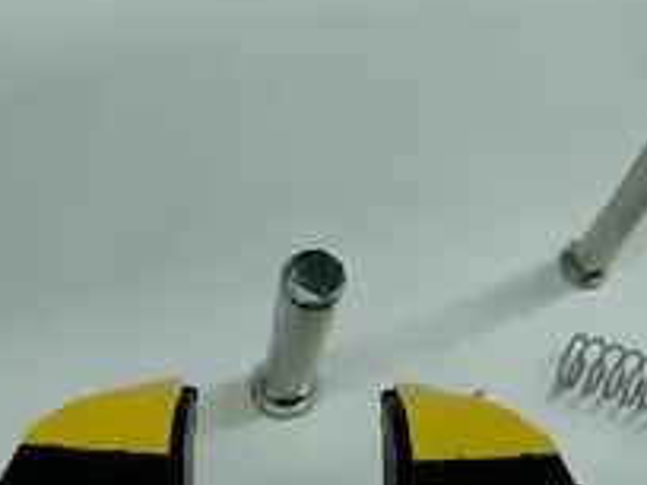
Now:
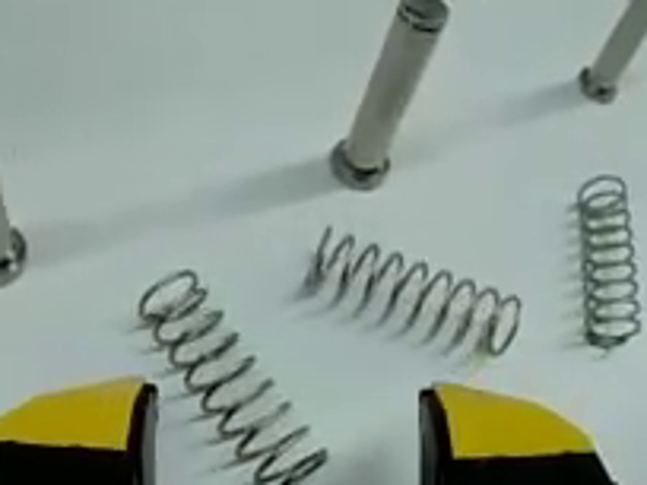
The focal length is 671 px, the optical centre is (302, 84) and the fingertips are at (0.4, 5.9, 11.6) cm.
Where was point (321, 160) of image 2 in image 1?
[551, 265]
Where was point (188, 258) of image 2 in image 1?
[456, 372]
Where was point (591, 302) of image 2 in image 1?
out of view
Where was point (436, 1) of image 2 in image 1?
out of view
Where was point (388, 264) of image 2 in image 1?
[624, 359]
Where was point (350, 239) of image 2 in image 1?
[593, 340]
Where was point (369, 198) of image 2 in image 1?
[595, 297]
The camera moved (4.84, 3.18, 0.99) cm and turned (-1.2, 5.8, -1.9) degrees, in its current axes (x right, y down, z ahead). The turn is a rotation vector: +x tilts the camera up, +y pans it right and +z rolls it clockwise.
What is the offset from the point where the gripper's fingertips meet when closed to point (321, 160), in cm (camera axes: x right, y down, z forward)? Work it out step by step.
Match in image 1: (551, 265)
Lens distortion: too large to triangulate
Estimated depth: about 18.7 cm
Right of the camera = (x - centre x) * depth / focal length = (321 - 302) * 18.7 / 671 = 0.5 cm
Down from the camera = (y - centre y) * depth / focal length = (160 - 84) * 18.7 / 671 = 2.1 cm
From the fingertips = (right, down, depth) - fingertips = (0.5, 2.1, 18.7) - (0.4, 5.9, 11.6) = (0.1, -3.8, 7.1) cm
If I closed now, would that point be between the fingertips? no
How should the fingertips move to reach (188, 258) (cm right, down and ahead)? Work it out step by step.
Match in image 1: (456, 372)
Lens distortion: too large to triangulate
Estimated depth: about 15.6 cm
Right of the camera: about -2.7 cm
Down from the camera: about 4.2 cm
From the fingertips = (right, down, depth) - fingertips = (-2.7, 4.2, 15.6) - (0.4, 5.9, 11.6) = (-3.1, -1.7, 4.0) cm
If I closed now, would that point be between the fingertips? no
